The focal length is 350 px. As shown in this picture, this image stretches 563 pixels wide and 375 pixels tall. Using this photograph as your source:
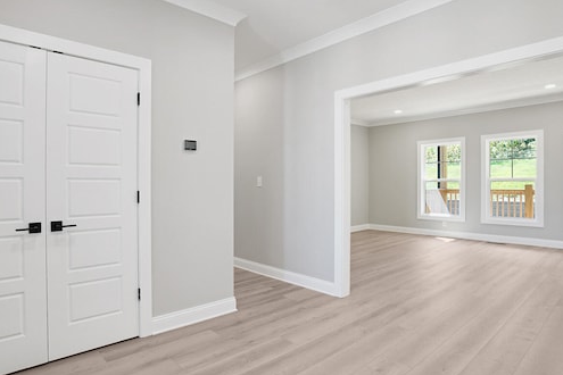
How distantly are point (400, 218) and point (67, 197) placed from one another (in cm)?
780

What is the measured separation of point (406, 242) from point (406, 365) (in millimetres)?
5151

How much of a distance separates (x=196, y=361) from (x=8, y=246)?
58.2 inches

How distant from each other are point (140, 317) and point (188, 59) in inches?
88.9

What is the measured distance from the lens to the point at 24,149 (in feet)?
7.45

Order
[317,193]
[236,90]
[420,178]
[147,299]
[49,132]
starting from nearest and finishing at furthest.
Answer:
[49,132] → [147,299] → [317,193] → [236,90] → [420,178]

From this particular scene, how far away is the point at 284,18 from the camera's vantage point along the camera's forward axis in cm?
351

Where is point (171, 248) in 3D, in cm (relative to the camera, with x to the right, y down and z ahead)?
(-96, 52, 303)

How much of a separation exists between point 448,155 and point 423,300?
5326 mm

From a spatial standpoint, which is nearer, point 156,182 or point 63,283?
point 63,283

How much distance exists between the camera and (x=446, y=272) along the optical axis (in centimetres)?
499

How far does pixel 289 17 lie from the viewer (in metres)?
3.49

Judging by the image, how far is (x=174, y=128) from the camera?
3.02m

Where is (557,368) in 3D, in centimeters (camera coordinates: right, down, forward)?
(187, 122, 249)

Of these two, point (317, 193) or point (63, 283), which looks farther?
point (317, 193)

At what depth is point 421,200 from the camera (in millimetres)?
8473

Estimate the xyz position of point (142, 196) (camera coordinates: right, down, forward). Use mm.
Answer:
(-1140, 66, 2819)

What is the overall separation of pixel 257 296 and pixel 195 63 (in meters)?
2.54

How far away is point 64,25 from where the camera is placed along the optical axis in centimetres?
242

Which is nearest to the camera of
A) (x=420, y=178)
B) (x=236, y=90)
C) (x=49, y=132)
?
(x=49, y=132)

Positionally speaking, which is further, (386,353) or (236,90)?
(236,90)

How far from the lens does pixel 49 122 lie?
2360mm

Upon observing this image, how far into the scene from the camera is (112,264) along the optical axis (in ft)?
8.82
